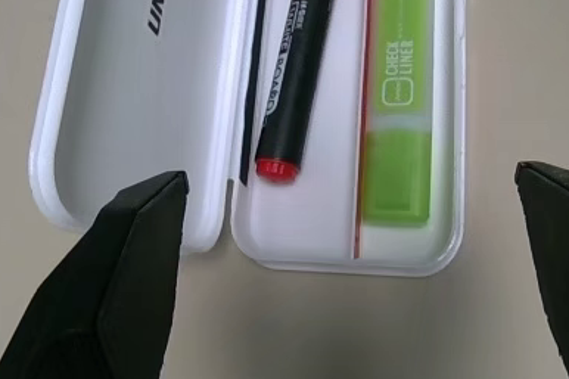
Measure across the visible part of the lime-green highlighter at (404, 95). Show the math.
Physical size ≈ 2.4 cm
Endpoints: (367, 94), (430, 96)
Apparent size = √((430 − 367)² + (96 − 94)²) = 63 px
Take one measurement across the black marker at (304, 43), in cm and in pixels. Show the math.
Physical size ≈ 1.6 cm
Endpoints: (282, 39), (321, 47)
Apparent size = √((321 − 282)² + (47 − 39)²) = 40 px
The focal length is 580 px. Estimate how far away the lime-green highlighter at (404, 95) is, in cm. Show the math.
Depth = focal length × physical size ÷ apparent size = 580 × 2.4 ÷ 63 = 22.1 cm
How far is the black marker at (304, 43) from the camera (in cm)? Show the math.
Depth = focal length × physical size ÷ apparent size = 580 × 1.6 ÷ 40 = 23.2 cm
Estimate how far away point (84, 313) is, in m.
0.078
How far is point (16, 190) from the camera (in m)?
0.258
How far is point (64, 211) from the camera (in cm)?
15.1
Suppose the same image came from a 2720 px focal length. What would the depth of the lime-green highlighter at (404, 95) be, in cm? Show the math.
Depth = focal length × physical size ÷ apparent size = 2720 × 2.4 ÷ 63 = 103.6 cm
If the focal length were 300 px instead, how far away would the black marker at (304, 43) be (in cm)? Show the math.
Depth = focal length × physical size ÷ apparent size = 300 × 1.6 ÷ 40 = 12.0 cm
